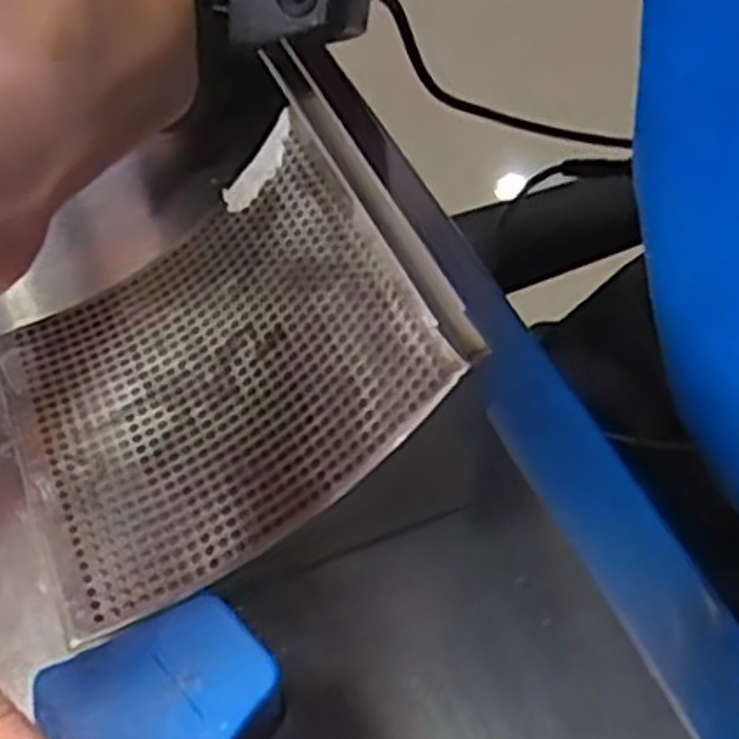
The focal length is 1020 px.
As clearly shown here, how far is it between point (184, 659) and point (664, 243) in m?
0.211

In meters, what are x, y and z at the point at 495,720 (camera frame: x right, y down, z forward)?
(0.027, 0.076, 0.221)

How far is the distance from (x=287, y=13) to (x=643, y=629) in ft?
0.632

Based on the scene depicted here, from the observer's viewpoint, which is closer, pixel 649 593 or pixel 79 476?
pixel 79 476

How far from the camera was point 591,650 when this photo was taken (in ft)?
0.757

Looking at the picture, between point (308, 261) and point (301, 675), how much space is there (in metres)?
0.097

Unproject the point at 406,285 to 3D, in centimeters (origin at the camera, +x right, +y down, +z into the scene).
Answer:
(0.8, -1.9, 22.4)

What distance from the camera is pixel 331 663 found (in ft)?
0.754

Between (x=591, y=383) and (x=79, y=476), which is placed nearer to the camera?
(x=79, y=476)

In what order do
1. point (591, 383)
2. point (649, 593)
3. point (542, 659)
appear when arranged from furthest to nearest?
point (591, 383)
point (649, 593)
point (542, 659)

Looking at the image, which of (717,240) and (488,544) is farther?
(717,240)

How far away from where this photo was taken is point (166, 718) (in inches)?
7.03

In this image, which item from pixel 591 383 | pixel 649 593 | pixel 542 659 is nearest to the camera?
pixel 542 659

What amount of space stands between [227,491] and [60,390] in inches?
2.40

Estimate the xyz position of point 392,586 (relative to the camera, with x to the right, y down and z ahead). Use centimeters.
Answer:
(0.5, 5.1, 24.0)

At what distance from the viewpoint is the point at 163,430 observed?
0.833 feet

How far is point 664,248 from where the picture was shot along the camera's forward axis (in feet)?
1.069

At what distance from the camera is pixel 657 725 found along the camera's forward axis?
0.725ft

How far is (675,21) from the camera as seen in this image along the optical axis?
0.966 ft

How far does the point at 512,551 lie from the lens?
9.65 inches

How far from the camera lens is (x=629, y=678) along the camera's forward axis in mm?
227
